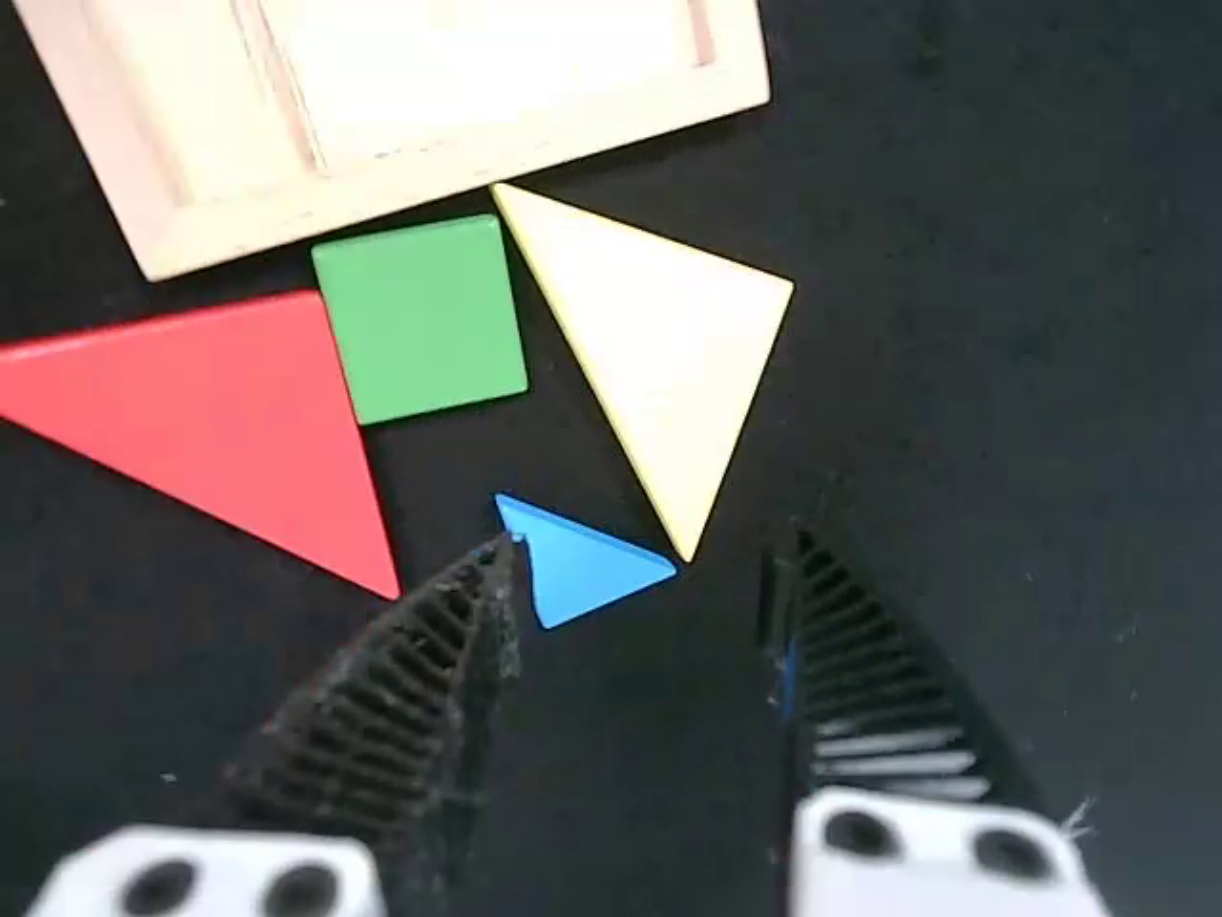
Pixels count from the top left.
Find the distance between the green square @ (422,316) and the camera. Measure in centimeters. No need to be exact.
about 17 centimeters
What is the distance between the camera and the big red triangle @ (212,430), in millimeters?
about 166 millimeters
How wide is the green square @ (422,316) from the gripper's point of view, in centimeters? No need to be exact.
about 4 centimeters
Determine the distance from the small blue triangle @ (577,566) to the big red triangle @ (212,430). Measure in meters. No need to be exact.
about 0.08 meters
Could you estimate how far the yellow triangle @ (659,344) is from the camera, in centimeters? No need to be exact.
about 19 centimeters
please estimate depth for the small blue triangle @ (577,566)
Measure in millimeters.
about 197 millimeters
